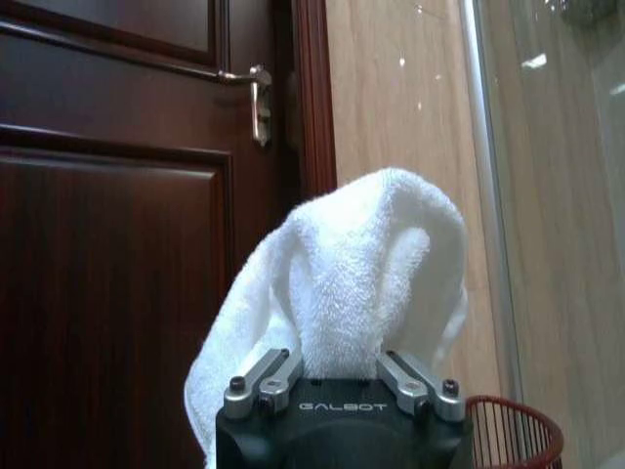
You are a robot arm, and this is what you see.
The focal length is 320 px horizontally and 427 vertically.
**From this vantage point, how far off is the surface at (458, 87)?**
roughly 921 millimeters

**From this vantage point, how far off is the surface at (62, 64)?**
roughly 572 millimeters

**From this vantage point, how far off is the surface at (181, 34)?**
roughly 677 millimeters

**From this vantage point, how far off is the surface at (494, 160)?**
roughly 896 millimeters

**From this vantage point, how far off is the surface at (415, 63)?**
roughly 850 millimeters

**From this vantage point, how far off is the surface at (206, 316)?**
roughly 638 millimeters

